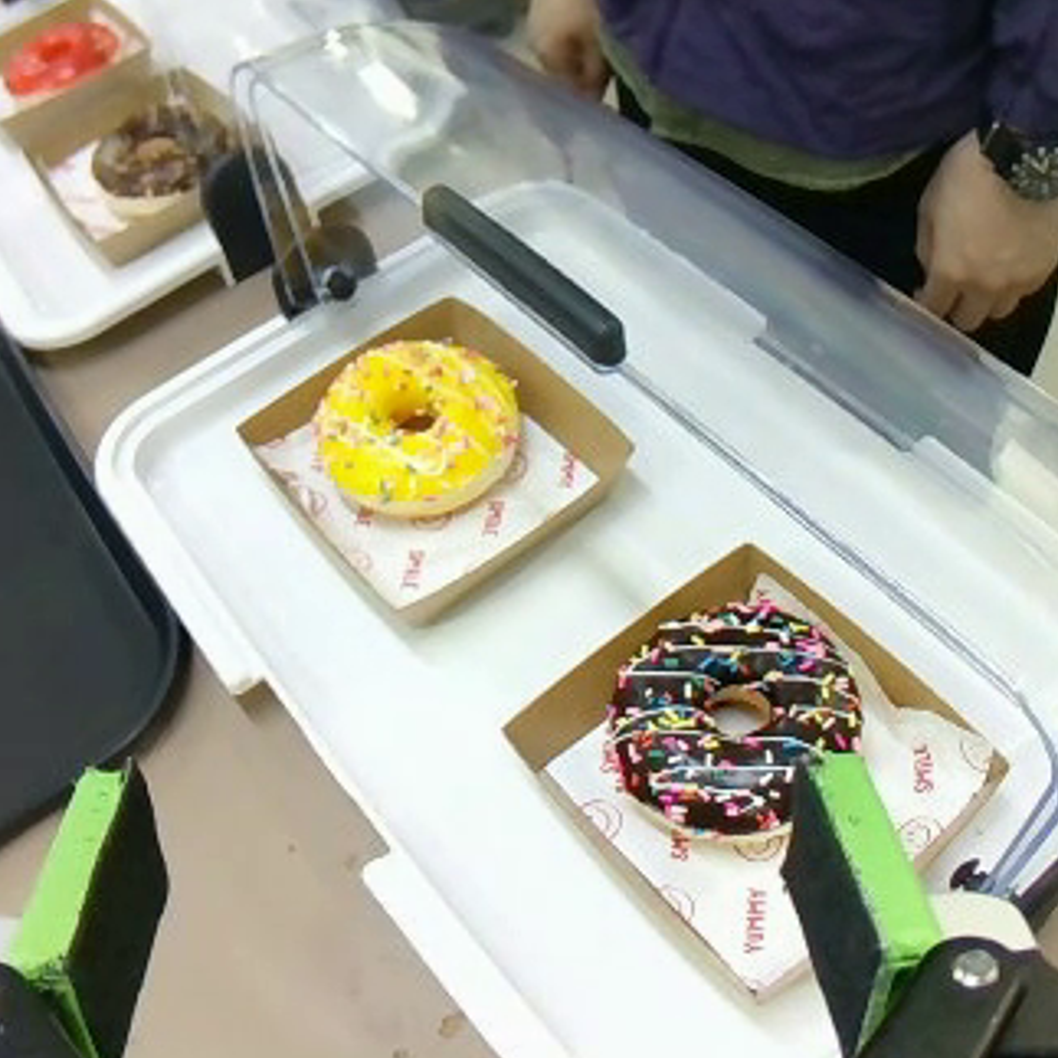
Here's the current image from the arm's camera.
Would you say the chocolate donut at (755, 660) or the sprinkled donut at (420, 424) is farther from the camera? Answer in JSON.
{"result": "sprinkled donut"}
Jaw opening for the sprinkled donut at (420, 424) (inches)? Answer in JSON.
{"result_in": 3.7}
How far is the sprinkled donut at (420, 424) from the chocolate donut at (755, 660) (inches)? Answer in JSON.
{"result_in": 7.9}
